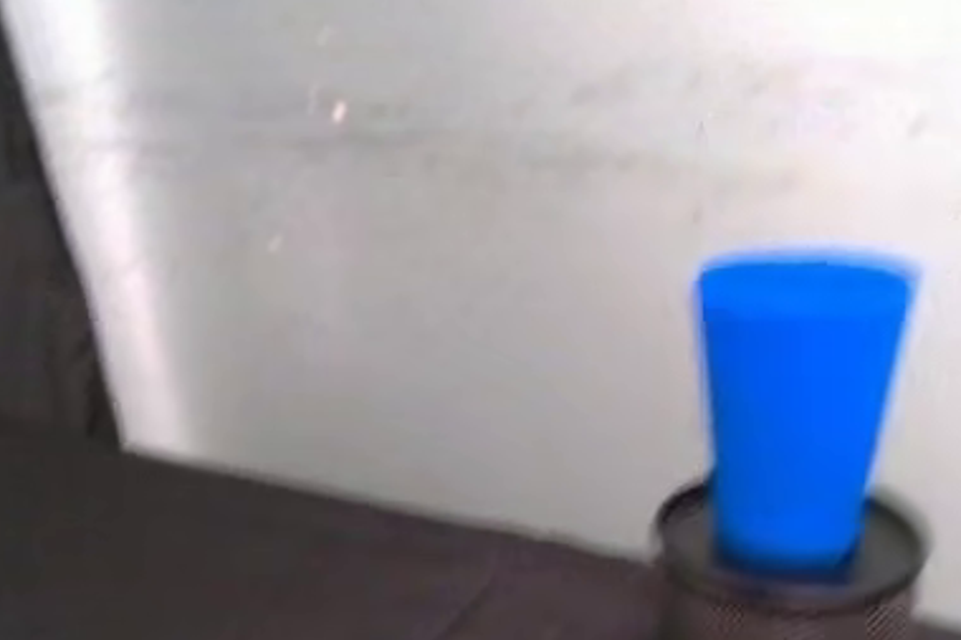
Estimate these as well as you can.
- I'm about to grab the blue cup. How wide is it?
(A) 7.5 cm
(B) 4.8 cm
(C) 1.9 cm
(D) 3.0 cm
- (B)
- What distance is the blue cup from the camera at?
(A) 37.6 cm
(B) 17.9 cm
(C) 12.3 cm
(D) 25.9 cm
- (D)
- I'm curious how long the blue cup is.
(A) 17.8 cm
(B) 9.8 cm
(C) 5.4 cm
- (B)
